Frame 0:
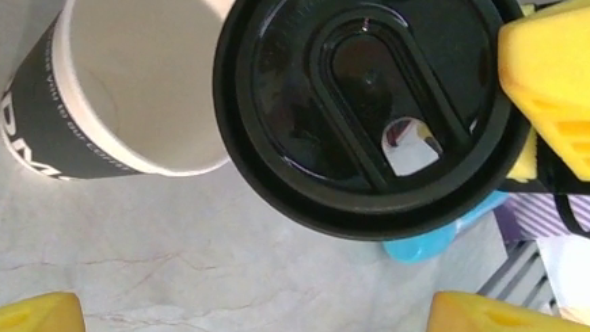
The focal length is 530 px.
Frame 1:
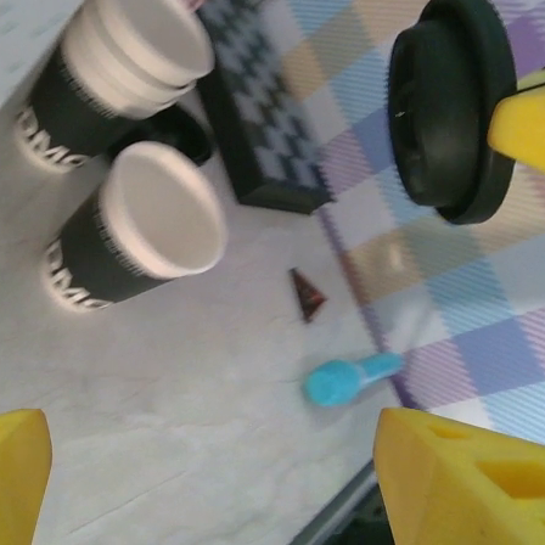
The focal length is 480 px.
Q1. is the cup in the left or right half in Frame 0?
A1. Left

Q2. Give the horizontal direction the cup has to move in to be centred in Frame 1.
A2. Right

